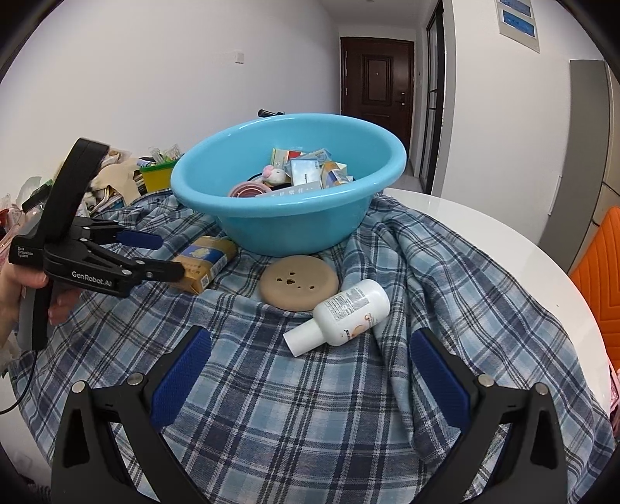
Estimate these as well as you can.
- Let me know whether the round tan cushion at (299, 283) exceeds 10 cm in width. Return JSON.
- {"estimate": false}
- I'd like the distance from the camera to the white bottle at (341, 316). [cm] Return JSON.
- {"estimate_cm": 17.8}
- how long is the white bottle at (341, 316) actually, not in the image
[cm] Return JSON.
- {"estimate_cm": 8.9}
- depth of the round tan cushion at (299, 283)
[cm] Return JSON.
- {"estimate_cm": 24.0}
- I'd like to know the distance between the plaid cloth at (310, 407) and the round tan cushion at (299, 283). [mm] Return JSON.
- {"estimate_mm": 123}
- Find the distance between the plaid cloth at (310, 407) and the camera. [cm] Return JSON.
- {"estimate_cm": 15.3}
